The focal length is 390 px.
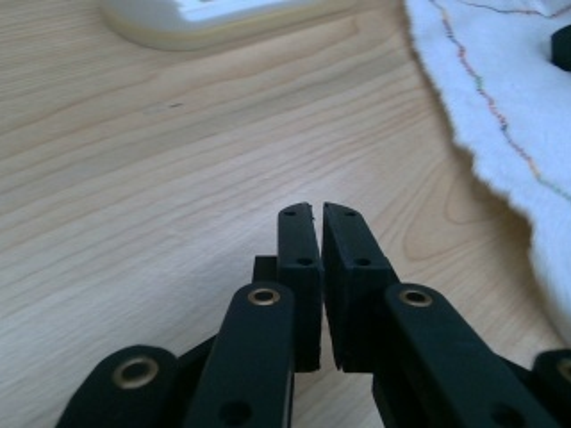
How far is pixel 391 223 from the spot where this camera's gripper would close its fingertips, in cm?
5.2

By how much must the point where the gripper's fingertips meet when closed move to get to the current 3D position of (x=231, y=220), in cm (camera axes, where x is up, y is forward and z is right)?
(0.5, 2.4, -2.7)

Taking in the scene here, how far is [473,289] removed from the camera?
0.473 ft

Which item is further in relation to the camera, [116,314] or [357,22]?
[357,22]

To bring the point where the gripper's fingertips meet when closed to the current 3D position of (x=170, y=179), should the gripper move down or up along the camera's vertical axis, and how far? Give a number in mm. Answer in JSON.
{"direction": "up", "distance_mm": 20}

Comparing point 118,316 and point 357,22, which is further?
point 357,22

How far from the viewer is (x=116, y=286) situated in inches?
4.58

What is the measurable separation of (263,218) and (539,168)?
0.445 feet

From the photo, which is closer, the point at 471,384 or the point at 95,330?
the point at 471,384

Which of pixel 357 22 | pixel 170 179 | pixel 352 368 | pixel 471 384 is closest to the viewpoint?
pixel 471 384

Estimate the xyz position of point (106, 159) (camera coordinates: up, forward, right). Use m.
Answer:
(0.020, 0.141, -0.066)

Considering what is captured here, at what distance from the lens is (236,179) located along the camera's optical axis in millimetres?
149

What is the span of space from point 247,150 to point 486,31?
200 mm

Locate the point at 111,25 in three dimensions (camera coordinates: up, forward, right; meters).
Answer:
(0.090, 0.183, -0.083)

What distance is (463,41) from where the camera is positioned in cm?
24.2

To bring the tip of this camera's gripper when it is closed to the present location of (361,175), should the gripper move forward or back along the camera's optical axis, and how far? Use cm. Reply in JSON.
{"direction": "forward", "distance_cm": 5.1}

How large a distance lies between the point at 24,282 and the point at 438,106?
0.199 meters

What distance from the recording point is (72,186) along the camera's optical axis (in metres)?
0.131

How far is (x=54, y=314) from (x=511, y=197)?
17.9 centimetres

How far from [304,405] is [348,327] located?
4.6 cm

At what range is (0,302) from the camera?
0.106 meters

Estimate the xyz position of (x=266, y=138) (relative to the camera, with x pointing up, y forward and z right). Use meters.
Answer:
(0.032, 0.165, -0.008)

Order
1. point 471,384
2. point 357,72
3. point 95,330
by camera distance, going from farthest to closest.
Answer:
1. point 357,72
2. point 95,330
3. point 471,384

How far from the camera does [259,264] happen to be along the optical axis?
0.291 feet

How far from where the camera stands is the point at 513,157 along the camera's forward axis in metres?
0.185

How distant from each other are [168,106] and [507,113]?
0.172 m

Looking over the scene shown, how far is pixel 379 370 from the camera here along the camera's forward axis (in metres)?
0.073
